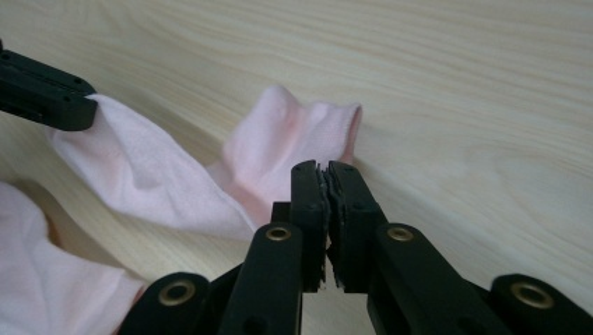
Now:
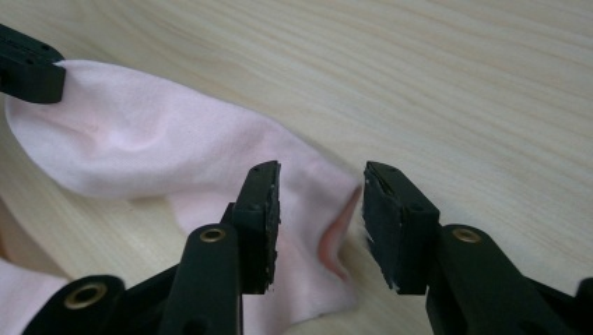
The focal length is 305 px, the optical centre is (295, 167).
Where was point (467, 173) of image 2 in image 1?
[526, 129]
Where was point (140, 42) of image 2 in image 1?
[176, 46]
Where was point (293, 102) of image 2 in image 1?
[332, 82]
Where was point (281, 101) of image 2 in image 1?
[321, 82]
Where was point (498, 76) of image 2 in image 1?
[544, 32]
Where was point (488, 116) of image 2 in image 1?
[539, 72]
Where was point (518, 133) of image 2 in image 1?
[575, 84]
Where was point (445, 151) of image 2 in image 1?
[498, 110]
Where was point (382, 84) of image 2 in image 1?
[421, 55]
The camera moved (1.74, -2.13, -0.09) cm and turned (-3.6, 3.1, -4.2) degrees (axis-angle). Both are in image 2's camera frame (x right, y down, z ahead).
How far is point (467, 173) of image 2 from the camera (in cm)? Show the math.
Match in image 1: (526, 129)
Lens distortion: small
Corrected for the turn = (526, 129) rotated by (3.6, -3.1, 4.2) degrees = (505, 127)
Shift in y = 127 - 173 = -46 px
Pixels from centre = 127 - 167 = -40 px
Depth = (focal length * move down - pixels from centre * move ahead) / shift = (305 * (-2.13) - (-40) * (-0.09)) / (-46) = (-649.65 - 3.6) / (-46) = -653.25 / (-46) = 14.2 cm
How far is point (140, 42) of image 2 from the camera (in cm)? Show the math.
Match in image 1: (176, 46)
Lens distortion: small
Corrected for the turn = (176, 46) rotated by (3.6, -3.1, 4.2) degrees = (163, 11)
Shift in y = 11 - 42 = -31 px
Pixels from centre = 11 - 167 = -156 px
Depth = (focal length * move down - pixels from centre * move ahead) / shift = (305 * (-2.13) - (-156) * (-0.09)) / (-31) = (-649.65 - 14.04) / (-31) = -663.69 / (-31) = 21.4 cm
